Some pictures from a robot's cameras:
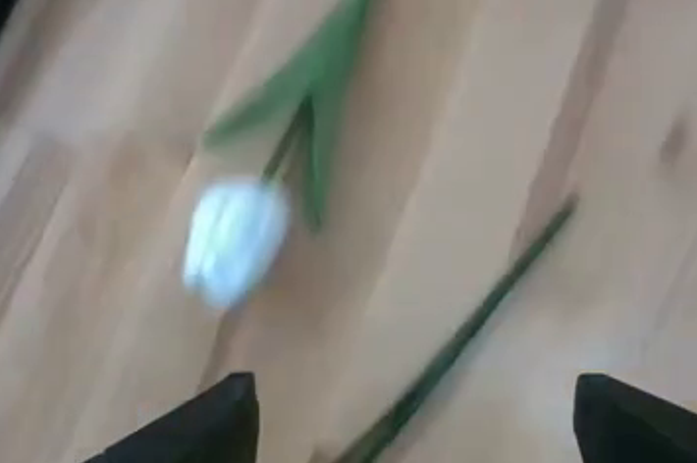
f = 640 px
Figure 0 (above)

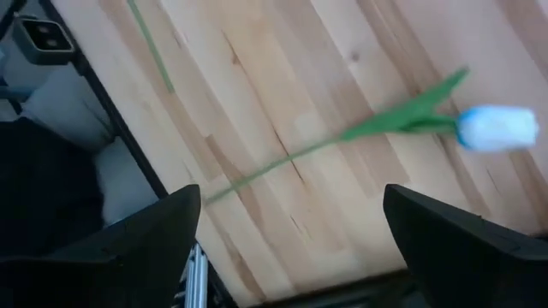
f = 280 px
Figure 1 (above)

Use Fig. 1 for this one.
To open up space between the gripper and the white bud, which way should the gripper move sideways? Left.
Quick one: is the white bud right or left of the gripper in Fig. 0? Left.
